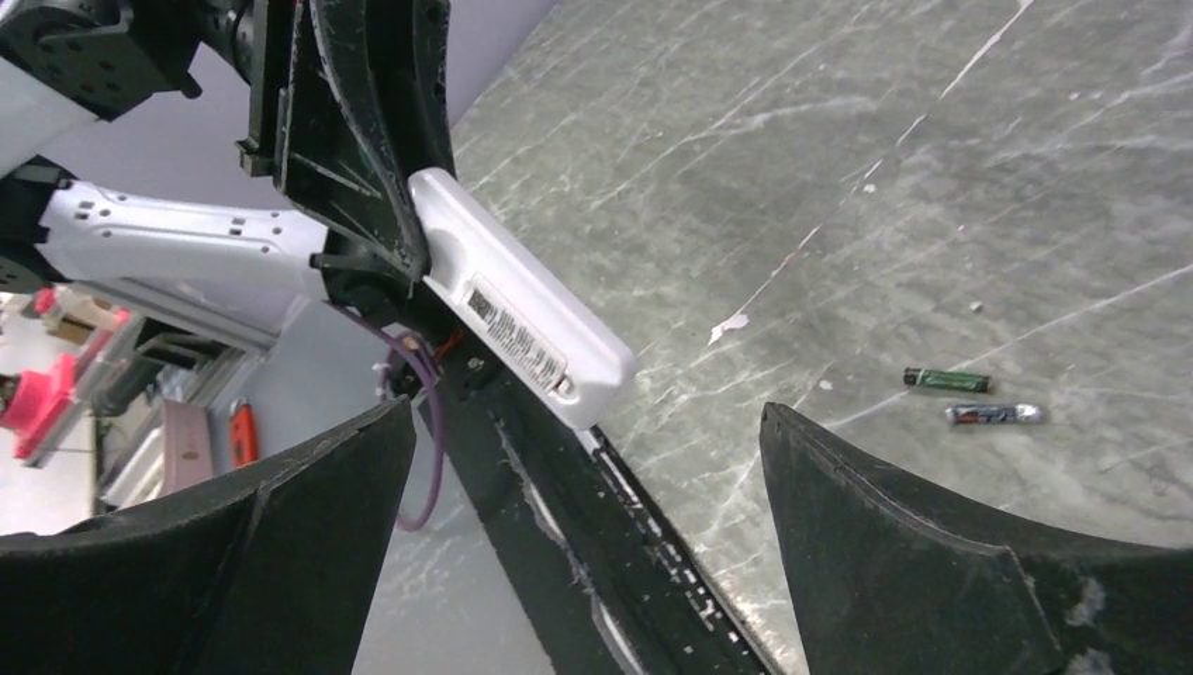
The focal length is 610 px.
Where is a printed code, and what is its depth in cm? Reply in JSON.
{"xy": [507, 331], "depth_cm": 25.6}
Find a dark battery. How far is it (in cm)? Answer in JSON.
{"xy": [930, 378], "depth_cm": 34.0}
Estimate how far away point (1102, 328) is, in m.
0.310
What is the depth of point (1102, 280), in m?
0.318
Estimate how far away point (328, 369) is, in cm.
70.6
